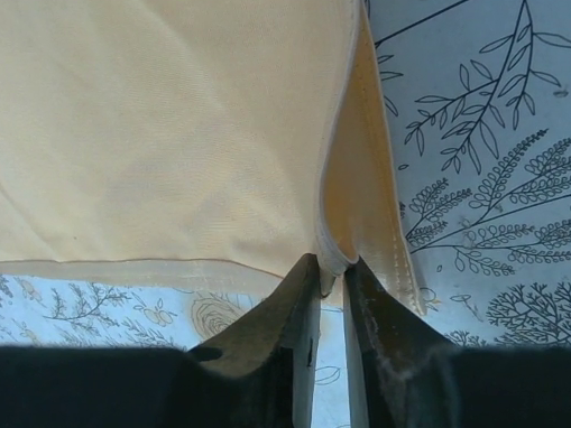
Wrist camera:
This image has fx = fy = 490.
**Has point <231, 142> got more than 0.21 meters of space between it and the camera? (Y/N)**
N

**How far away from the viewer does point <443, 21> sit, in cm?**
Somewhere near 10.6 centimeters.

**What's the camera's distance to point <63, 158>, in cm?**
About 21.7 centimeters from the camera.

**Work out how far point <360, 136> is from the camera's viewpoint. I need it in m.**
0.132 meters from the camera.

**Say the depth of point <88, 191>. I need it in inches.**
It's roughly 8.7 inches from the lens.

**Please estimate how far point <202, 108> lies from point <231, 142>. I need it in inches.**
It's about 0.6 inches.

